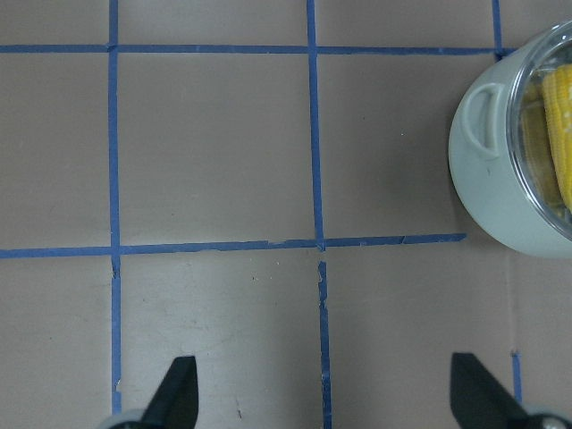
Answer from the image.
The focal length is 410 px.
Question: What's the range from the camera to pixel (x=422, y=109)? I need it in mm. No need to be exact. Don't use digits.
Answer: five hundred twenty millimetres

Question: what depth is pixel (x=341, y=273) at
I need it in mm. No need to be exact. Don't use digits.
Answer: four hundred ninety-nine millimetres

Question: More than 1000 millimetres between the camera and pixel (x=459, y=46)?
Answer: no

Question: Could you estimate how far pixel (x=537, y=371) is from the camera? I need it in mm. No need to be exact. Don't use digits.
Answer: five hundred thirteen millimetres

Question: If I'm looking through this camera, how far away is pixel (x=407, y=297)? I need it in mm. No need to be exact. Don't use digits.
Answer: five hundred five millimetres

Question: Next, the distance between pixel (x=212, y=155) and pixel (x=484, y=113). I need it in mm. No need to be exact. Don't use digits.
Answer: two hundred ninety-nine millimetres

Question: Distance of pixel (x=212, y=155) from the lens? I need it in mm. No need to be exact. Don't use digits.
Answer: four hundred ninety-four millimetres

Question: How far is pixel (x=484, y=113) from me, looking through this camera? I need it in mm. No need to be exact. Don't use digits.
Answer: four hundred twelve millimetres

